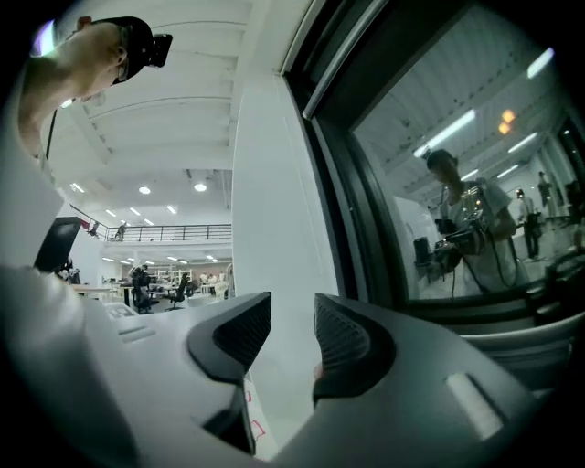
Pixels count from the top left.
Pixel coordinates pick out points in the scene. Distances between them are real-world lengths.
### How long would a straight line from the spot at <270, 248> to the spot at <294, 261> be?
It comes to 6.1 centimetres.

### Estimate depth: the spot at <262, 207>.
About 30.6 centimetres from the camera.

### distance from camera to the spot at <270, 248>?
That's 28.3 centimetres.

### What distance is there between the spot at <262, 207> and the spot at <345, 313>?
About 27.8 centimetres, straight-line.

